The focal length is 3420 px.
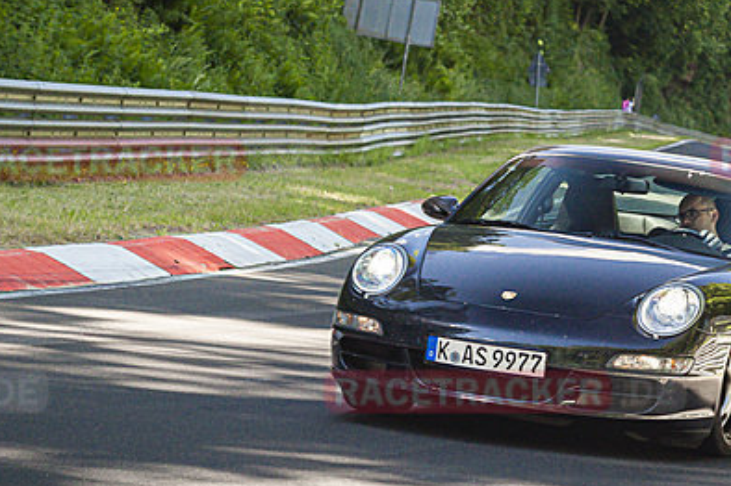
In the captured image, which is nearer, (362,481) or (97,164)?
(362,481)

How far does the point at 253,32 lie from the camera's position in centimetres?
6417

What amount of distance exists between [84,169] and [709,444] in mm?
21462

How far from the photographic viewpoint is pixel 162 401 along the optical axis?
1569cm

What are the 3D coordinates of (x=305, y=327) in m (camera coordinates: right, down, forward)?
(-0.39, 0.55, 22.40)

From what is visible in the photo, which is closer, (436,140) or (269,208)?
(269,208)

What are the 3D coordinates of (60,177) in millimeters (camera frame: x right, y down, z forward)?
(-3168, -685, 35689)

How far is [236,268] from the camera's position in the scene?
29.2m

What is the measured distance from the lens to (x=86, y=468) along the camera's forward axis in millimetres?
12532

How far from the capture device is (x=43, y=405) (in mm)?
14814

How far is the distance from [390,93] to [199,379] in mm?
61044

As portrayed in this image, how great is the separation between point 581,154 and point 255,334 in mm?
3272

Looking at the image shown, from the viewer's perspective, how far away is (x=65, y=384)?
1591cm

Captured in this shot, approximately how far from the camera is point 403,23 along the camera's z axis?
76169 millimetres

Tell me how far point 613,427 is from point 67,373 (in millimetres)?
2723

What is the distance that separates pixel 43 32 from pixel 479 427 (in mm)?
28085

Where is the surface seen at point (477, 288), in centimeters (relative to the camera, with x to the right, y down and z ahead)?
(51, 21, 1556)

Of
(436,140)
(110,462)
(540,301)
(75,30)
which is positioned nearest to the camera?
(110,462)

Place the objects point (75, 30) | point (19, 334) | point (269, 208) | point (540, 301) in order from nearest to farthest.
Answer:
point (540, 301), point (19, 334), point (269, 208), point (75, 30)

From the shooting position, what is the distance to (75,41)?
1760 inches

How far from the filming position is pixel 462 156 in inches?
2932

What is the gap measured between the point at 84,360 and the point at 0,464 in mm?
5138
